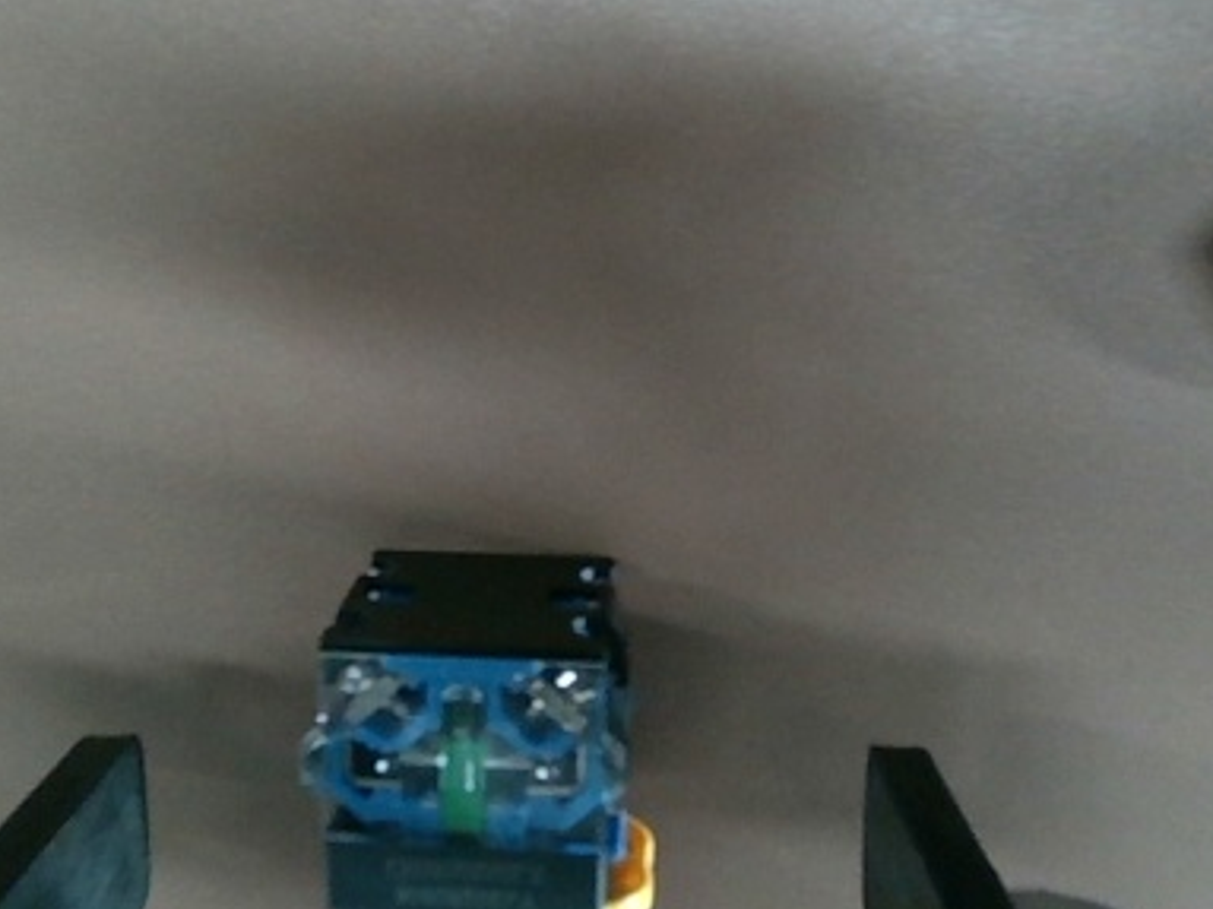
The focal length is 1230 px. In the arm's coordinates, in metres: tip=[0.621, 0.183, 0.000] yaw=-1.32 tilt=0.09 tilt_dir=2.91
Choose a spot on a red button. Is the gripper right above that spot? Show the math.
Red button: at (473, 815)
Spot straight below the gripper: (516, 774)
Error right in the picture ≈ -0.002 m
Error up in the picture ≈ 0.009 m (as if seen from straight overhead; perspective puts the point's pixel below the landing spot)
Picture right, in the arm's axes = (cos(yaw), sin(yaw)) = (cos(-1.32), sin(-1.32)) = (0.248, -0.969)
Picture up, in the arm's axes = (-sin(yaw), cos(yaw)) = (0.969, 0.248)
Move = error right × picture right + error up × picture up = -0.002 × (0.248, -0.969) + 0.009 × (0.969, 0.248) = (0.008, 0.004) m
Goal = tip + move = (0.621, 0.183) + (0.008, 0.004) = (0.629, 0.187) m
Length of the move = √(0.008² + 0.004²) = 0.009 m
Lined up (within 0.02 m)? 0.009 < 0.02, so yes
